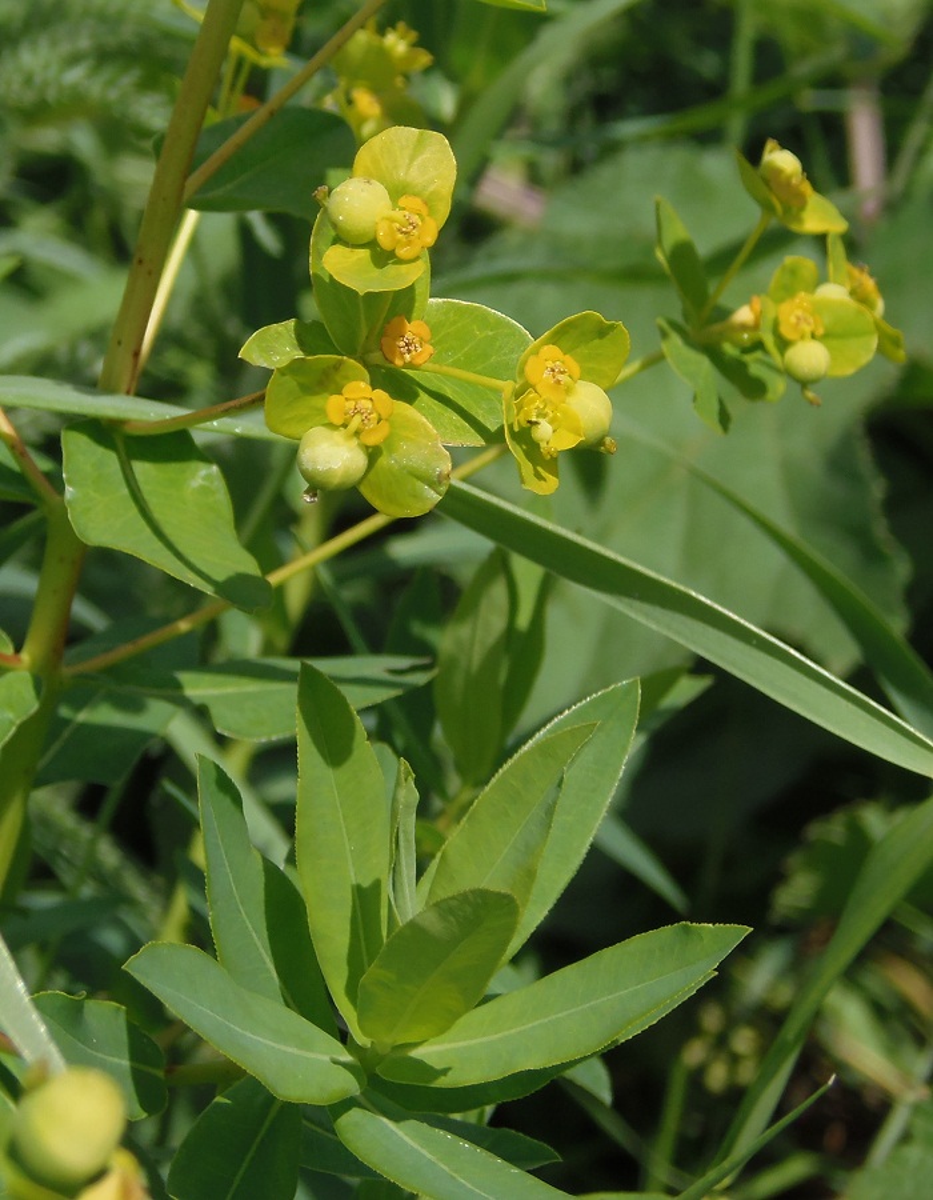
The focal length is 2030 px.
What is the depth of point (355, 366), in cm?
16.5
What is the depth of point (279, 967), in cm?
18.0
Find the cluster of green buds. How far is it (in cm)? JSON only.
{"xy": [409, 372], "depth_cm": 17.4}
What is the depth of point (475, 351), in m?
0.173
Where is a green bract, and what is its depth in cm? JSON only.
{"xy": [401, 183], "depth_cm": 16.8}
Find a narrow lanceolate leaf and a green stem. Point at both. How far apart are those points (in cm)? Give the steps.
Narrow lanceolate leaf: at (340, 838), depth ≈ 17.8 cm
Green stem: at (271, 578), depth ≈ 19.6 cm
Gap in the image plane ≈ 2.4 cm
Depth gap = 19.6 − 17.8 = 1.8 cm
Straight-line distance = √(gap in the image plane² + depth gap²) = √(2.4² + 1.8²) = 3.0 cm
